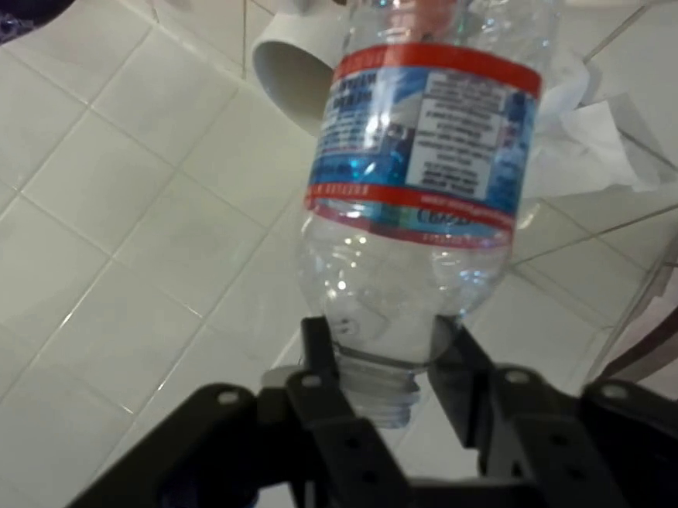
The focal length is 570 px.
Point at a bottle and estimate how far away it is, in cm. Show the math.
Pixel: (415, 184)
Edges: (309, 180), (514, 222)
Apparent size = √((514 - 309)² + (222 - 180)²) = 209 px
True size ≈ 5.4 cm
Depth = focal length · true size / apparent size = 570 · 5.4 / 209 = 14.7 cm
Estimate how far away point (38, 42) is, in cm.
58.3
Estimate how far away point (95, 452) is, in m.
0.521
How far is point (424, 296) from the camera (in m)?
0.144
